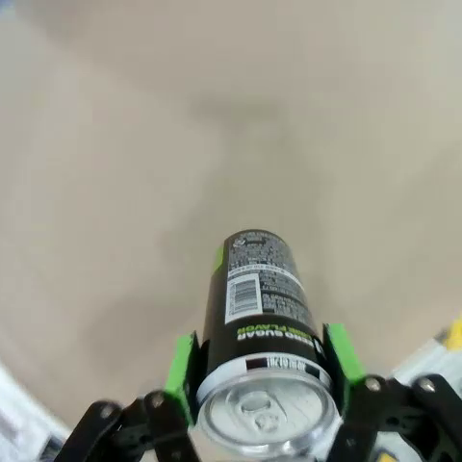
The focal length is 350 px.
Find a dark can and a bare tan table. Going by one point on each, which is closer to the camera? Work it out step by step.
Dark can: at (257, 289), depth ~ 14.8 cm
Bare tan table: at (83, 192), depth ~ 29.3 cm
Depths: 14.8 < 29.3
Closer: dark can
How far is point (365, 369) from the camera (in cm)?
36.6
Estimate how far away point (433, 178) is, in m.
0.33
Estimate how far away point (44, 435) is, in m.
0.34
